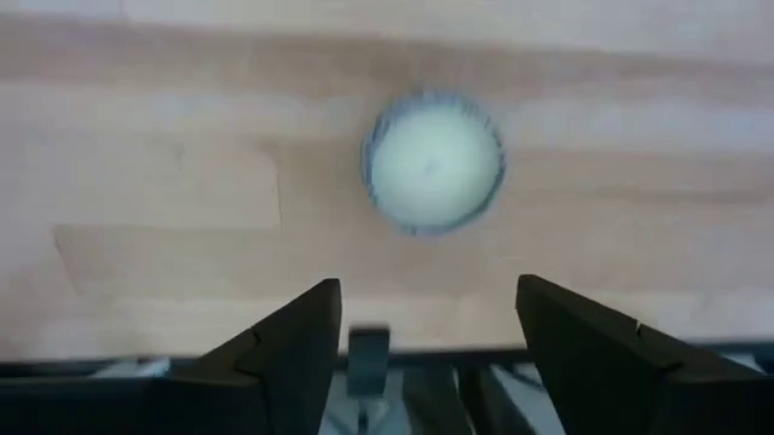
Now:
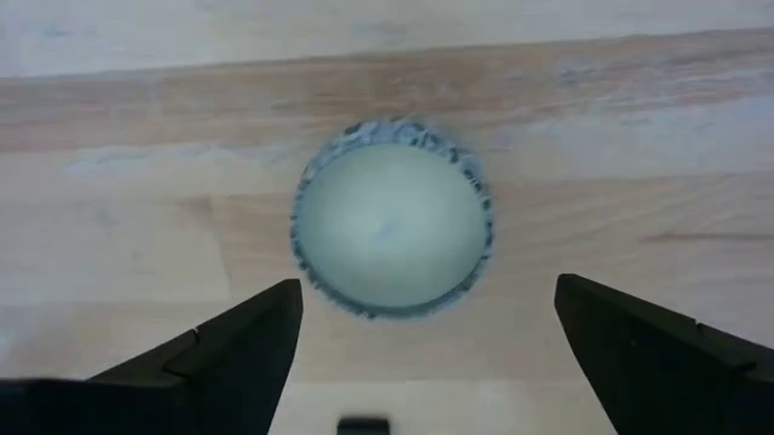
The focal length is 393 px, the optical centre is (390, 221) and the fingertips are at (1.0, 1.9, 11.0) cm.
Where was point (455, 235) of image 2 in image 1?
[477, 175]
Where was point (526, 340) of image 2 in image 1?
[500, 262]
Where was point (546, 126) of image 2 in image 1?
[542, 105]
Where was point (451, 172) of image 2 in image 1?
[484, 134]
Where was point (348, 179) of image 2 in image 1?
[412, 132]
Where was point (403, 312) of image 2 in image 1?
[434, 229]
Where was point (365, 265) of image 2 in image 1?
[411, 194]
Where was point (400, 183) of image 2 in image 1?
[447, 137]
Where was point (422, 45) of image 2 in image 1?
[463, 36]
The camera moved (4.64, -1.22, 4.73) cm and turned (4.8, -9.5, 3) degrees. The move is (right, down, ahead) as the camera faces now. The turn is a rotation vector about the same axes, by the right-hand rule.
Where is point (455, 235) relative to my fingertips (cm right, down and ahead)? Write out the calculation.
Same point in image 1: (477, 175)
Lens distortion: small
Without the rotation = (477, 175) rotated by (-4.8, 9.5, -3) degrees = (546, 200)
Parallax in x = 546 - 455 = 91 px
Pixels from centre = 546 - 390 = 156 px
Depth = (focal length * move right - pixels from centre * move ahead) / parallax = (393 * 4.64 - 156 * 4.73) / 91 = (1823.52 - 737.88) / 91 = 1085.64 / 91 = 11.9 cm
Right of the camera = (x - centre x) * depth / focal length = (455 - 390) * 11.9 / 393 = 2.0 cm
Down from the camera = (y - centre y) * depth / focal length = (235 - 221) * 11.9 / 393 = 0.4 cm
From the fingertips = (right, down, depth) - fingertips = (2.0, 0.4, 11.9) - (1.0, 1.9, 11.0) = (1.0, -1.5, 0.9) cm
Would closing now pinch that exact spot? maybe
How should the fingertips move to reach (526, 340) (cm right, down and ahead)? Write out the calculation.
Same point in image 1: (500, 262)
Lens distortion: small
Without the rotation = (500, 262) rotated by (-4.8, 9.5, -3) degrees = (579, 291)
Parallax in x = 579 - 526 = 53 px
Pixels from centre = 579 - 390 = 189 px
Depth = (focal length * move right - pixels from centre * move ahead) / parallax = (393 * 4.64 - 189 * 4.73) / 53 = (1823.52 - 893.97) / 53 = 929.55 / 53 = 17.5 cm
Right of the camera = (x - centre x) * depth / focal length = (526 - 390) * 17.5 / 393 = 6.1 cm
Down from the camera = (y - centre y) * depth / focal length = (340 - 221) * 17.5 / 393 = 5.3 cm
From the fingertips = (right, down, depth) - fingertips = (6.1, 5.3, 17.5) - (1.0, 1.9, 11.0) = (5.1, 3.4, 6.5) cm
Would closing now pinch that exact spot? no
